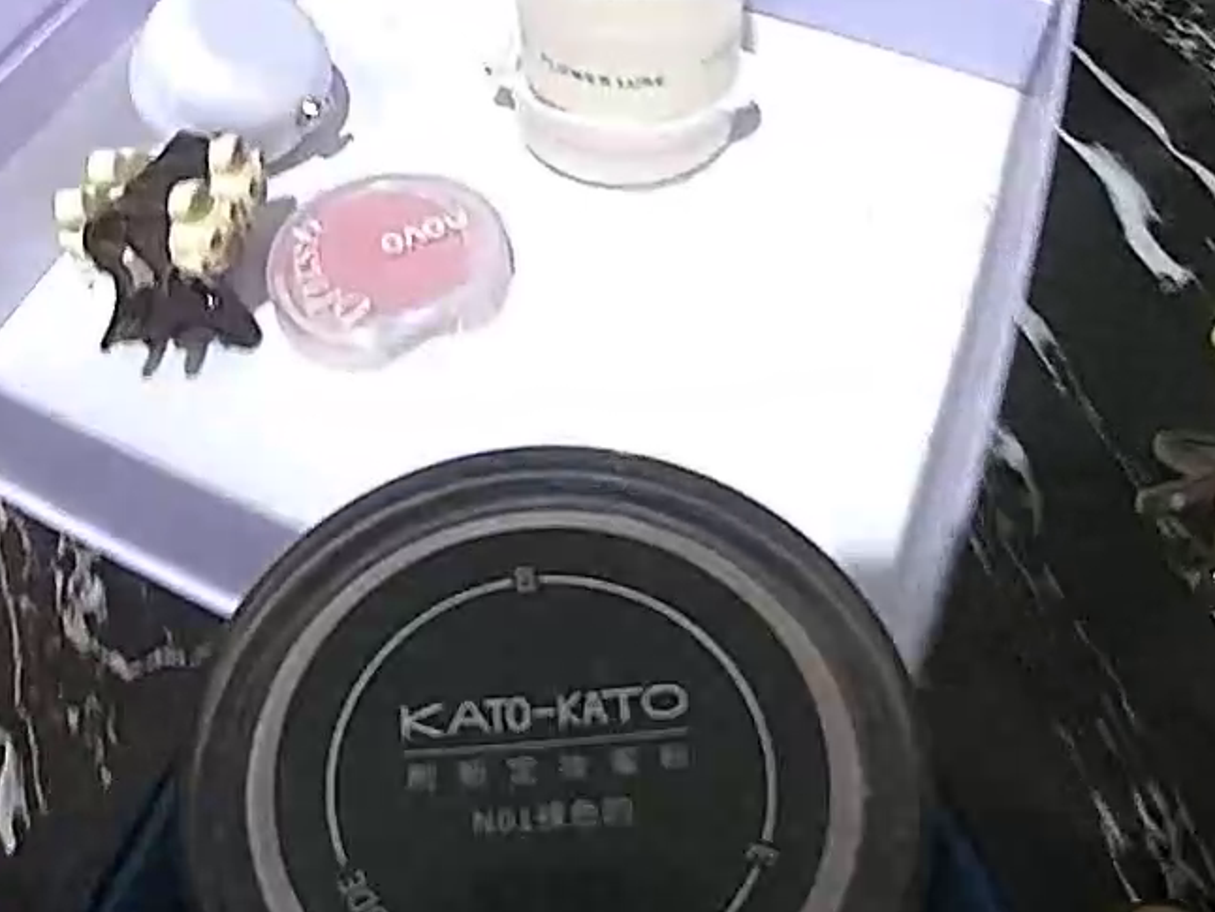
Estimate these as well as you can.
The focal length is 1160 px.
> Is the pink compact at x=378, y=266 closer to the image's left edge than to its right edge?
Yes
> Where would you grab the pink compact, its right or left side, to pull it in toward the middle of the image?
Right
